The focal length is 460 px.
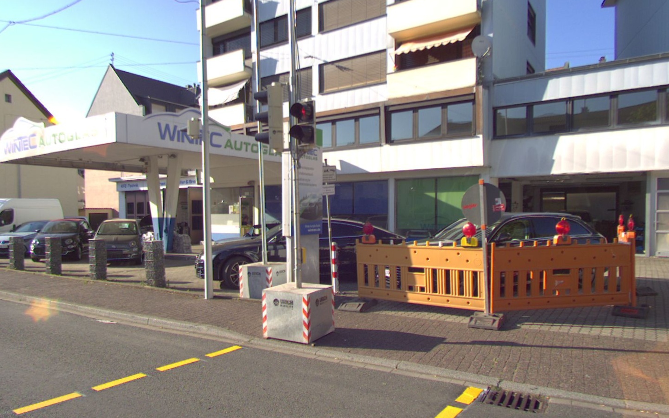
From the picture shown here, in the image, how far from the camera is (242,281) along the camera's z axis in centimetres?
952

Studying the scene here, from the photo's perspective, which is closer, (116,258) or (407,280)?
(407,280)

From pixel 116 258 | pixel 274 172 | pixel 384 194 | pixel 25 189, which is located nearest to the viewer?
pixel 116 258

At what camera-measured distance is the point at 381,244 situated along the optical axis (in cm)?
767

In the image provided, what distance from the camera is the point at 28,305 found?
28.2 ft

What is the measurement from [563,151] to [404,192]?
5690 mm

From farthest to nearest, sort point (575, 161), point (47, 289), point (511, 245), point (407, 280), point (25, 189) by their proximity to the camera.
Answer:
1. point (25, 189)
2. point (575, 161)
3. point (47, 289)
4. point (407, 280)
5. point (511, 245)

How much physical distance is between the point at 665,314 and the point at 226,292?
7.43 m

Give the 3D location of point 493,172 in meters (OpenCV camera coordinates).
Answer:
(5.62, -1.25, 17.13)

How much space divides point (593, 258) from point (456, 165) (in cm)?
1033

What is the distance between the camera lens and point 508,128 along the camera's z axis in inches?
773

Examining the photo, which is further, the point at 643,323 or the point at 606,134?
the point at 606,134

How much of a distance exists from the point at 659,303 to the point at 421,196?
1105 centimetres

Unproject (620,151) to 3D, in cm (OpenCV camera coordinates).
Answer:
(877, -172, 1516)

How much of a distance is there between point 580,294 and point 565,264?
52 centimetres

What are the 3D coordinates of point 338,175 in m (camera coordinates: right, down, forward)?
(0.06, -0.62, 8.96)

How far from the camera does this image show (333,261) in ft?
28.3

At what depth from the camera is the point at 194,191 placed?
83.6 feet

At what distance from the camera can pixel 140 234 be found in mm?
15692

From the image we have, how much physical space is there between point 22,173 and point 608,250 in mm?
41724

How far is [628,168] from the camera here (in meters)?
15.0

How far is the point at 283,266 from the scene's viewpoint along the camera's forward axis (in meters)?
8.50

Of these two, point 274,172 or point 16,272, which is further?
point 274,172
